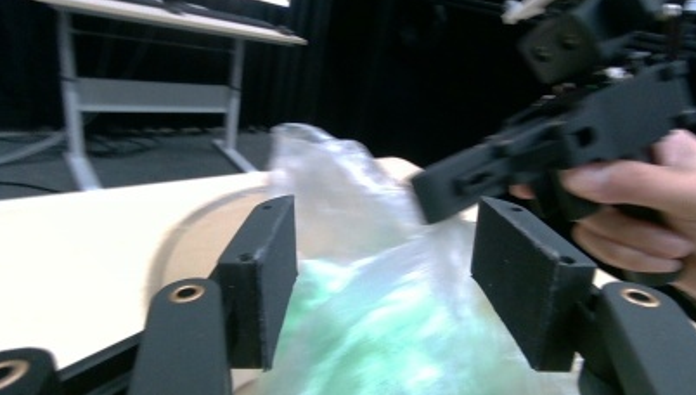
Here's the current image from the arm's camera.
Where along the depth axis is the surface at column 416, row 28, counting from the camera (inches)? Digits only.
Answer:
65.2
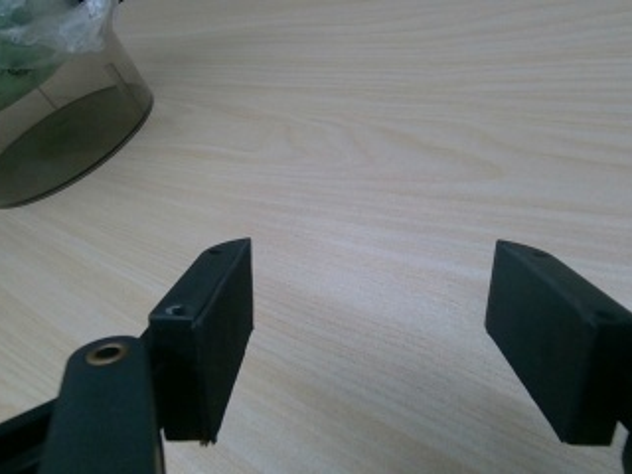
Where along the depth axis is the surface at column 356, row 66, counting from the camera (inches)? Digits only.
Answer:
10.1
